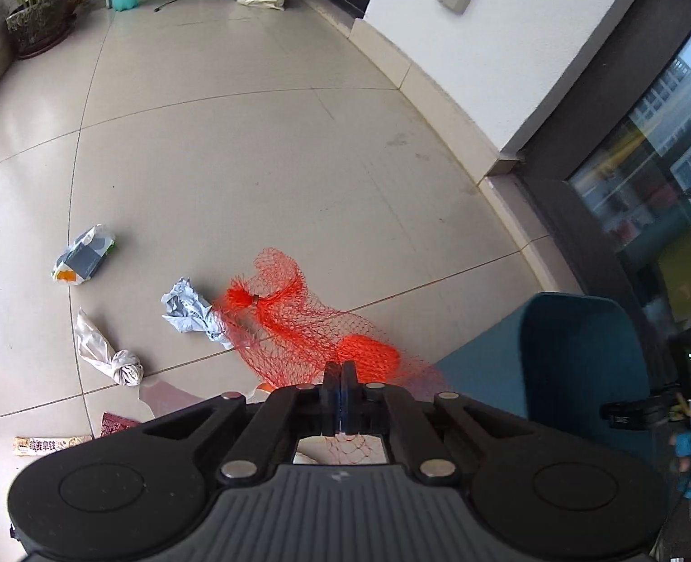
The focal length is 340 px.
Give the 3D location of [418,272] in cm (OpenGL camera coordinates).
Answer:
(12.4, 1.5, -59.0)

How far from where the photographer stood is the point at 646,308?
55.7 cm

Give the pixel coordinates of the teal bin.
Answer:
(577, 362)

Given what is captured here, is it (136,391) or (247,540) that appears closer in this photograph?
(247,540)

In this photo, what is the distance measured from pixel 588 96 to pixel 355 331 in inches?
26.15

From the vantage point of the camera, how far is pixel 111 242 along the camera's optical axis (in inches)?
16.96

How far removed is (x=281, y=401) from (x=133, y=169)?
2.039 feet

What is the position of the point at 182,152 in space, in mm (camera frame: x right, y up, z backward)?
(-306, 243, -581)

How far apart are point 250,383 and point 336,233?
0.279m

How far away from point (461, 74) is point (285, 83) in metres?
0.435

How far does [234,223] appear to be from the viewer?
53.5 cm

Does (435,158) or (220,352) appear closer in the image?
(220,352)

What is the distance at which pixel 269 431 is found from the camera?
0.076 m

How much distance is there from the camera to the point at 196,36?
829 millimetres

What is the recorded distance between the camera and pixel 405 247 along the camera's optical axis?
60.8cm

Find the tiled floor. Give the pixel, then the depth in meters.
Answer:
(233, 167), 0.592 meters

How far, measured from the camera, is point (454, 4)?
61.9cm

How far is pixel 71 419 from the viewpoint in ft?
1.074

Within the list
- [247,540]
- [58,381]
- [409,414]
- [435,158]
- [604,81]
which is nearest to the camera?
[247,540]
